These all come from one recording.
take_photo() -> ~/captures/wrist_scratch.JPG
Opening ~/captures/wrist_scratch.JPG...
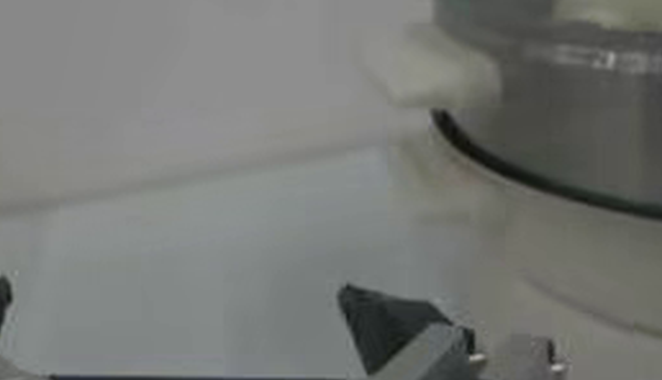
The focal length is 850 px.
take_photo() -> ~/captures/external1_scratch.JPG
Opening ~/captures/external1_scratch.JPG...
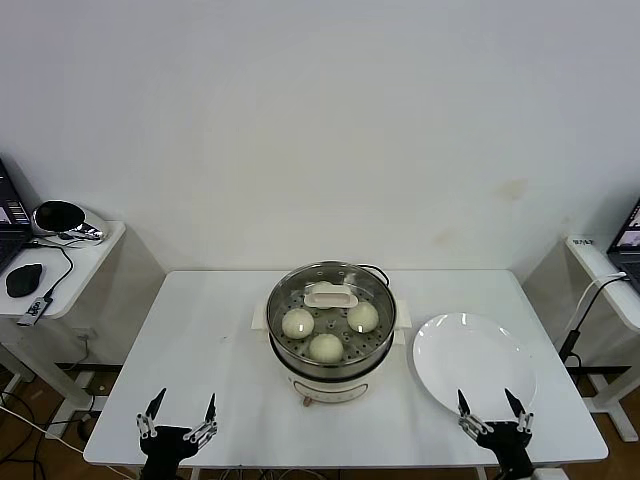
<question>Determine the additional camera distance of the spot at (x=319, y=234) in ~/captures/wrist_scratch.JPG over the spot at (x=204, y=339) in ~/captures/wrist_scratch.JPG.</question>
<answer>10.1 cm</answer>
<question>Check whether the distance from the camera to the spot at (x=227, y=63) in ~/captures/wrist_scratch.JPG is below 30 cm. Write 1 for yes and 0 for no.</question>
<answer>0</answer>
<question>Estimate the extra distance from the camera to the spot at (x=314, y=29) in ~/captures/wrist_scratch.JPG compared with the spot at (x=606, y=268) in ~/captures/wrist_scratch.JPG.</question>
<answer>35.7 cm</answer>
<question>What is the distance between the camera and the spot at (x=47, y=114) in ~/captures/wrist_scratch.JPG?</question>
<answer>71.4 cm</answer>
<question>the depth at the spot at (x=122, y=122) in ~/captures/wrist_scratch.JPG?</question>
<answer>73.0 cm</answer>
